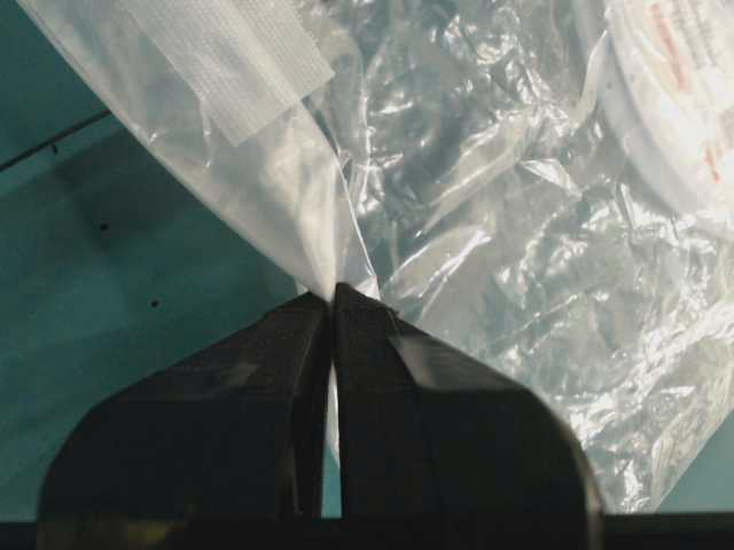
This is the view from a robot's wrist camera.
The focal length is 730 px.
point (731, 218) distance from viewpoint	22cm
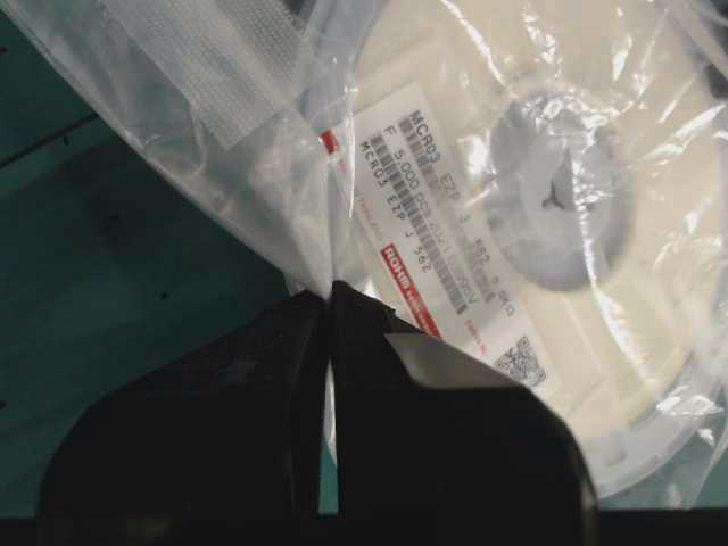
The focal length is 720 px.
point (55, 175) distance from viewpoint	13cm
